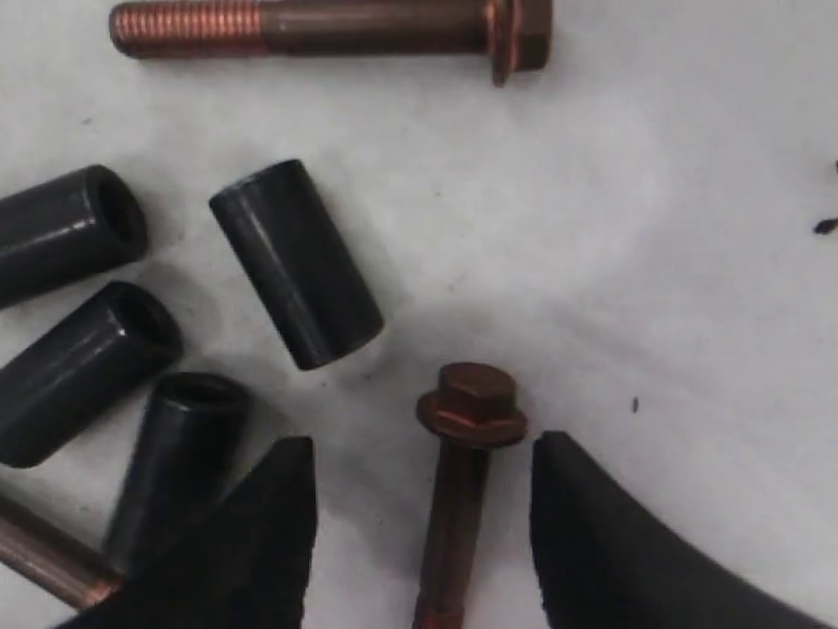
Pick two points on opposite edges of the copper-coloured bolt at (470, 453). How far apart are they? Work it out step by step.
Real size ≈ 4.6 cm
Endpoints: (469, 582), (472, 363)
Apparent size = √((472 - 469)² + (582 - 363)²) = 219 px
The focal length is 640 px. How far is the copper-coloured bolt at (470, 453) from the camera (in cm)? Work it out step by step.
Distance = focal length · real size / apparent size = 640 · 4.6 / 219 = 13.4 cm
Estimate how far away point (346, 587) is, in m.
0.141
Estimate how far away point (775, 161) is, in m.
0.127
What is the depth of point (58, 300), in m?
0.128
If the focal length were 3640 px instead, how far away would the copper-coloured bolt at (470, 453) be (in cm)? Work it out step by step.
Distance = focal length · real size / apparent size = 3640 · 4.6 / 219 = 76.5 cm
